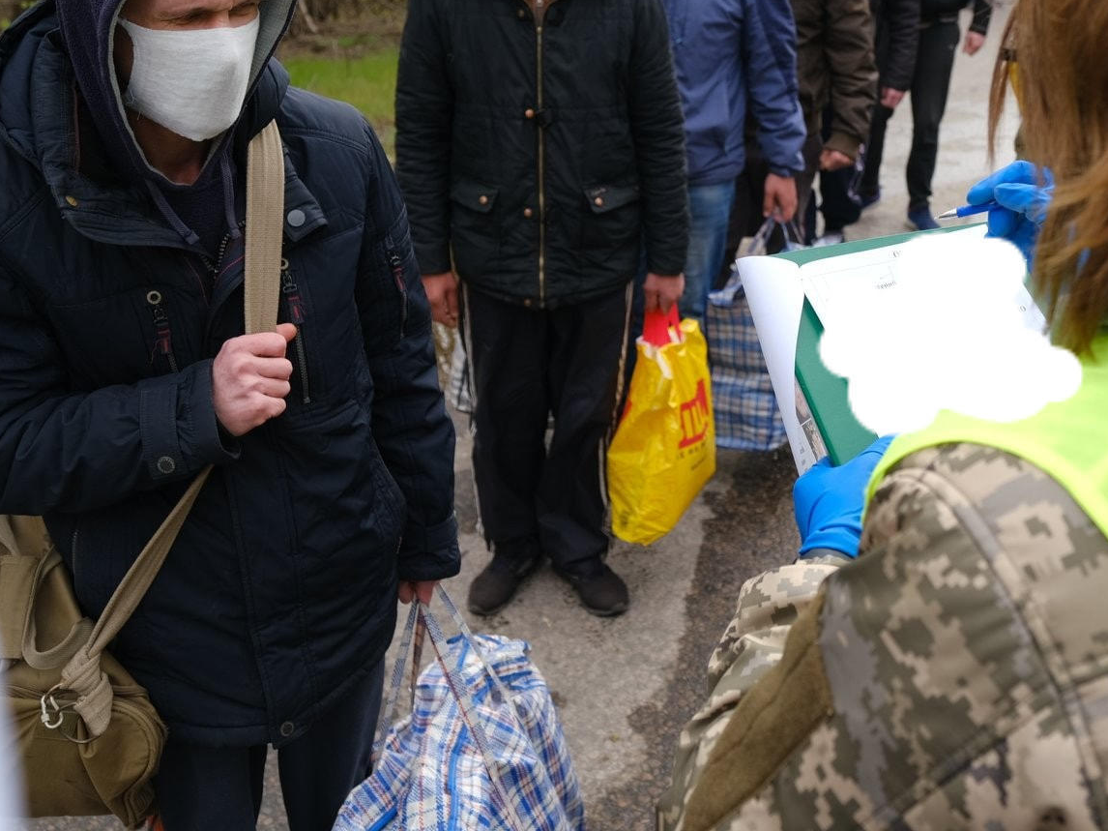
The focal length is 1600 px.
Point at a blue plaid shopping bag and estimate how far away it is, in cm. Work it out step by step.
Pixel: (742, 361)
Endpoints: (740, 448), (767, 220)
Size in pixels = √((767 - 740)² + (448 - 220)²) = 230 px
Actual size ≈ 52.7 cm
Depth = focal length × actual size / size in pixels = 1600 × 52.7 / 230 = 366.6 cm
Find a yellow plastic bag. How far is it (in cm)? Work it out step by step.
Pixel: (663, 430)
Endpoints: (644, 544), (678, 312)
Size in pixels = √((678 - 644)² + (544 - 312)²) = 234 px
Actual size ≈ 47.8 cm
Depth = focal length × actual size / size in pixels = 1600 × 47.8 / 234 = 326.8 cm
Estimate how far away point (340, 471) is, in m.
2.073
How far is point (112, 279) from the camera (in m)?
1.914
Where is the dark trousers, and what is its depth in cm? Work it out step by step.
Pixel: (544, 402)
Endpoints: (544, 312), (544, 553)
Size in pixels = 553 - 312 = 241 px
Actual size ≈ 48.7 cm
Depth = focal length × actual size / size in pixels = 1600 × 48.7 / 241 = 323.3 cm
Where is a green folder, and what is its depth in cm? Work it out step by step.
Pixel: (821, 376)
Endpoints: (832, 462), (838, 244)
Size in pixels = √((838 - 832)² + (462 - 244)²) = 218 px
Actual size ≈ 24.9 cm
Depth = focal length × actual size / size in pixels = 1600 × 24.9 / 218 = 182.8 cm
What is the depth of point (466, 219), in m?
3.074
